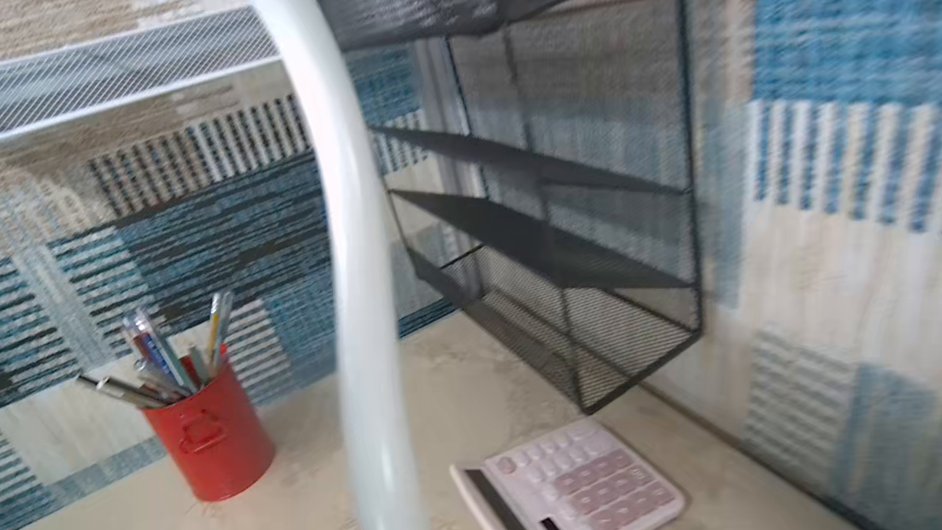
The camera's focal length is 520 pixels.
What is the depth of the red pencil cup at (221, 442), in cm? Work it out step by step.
Real size: about 10.9 cm
Opposite edges: (192, 396), (249, 485)
Size in the image = sqrt((249 - 192)^2 + (485 - 396)^2) = 106 px
Distance from the camera = focal length * real size / size in the image = 520 * 10.9 / 106 = 53.5 cm
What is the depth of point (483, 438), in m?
0.509
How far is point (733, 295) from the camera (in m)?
0.396
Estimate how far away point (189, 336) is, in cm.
66.1
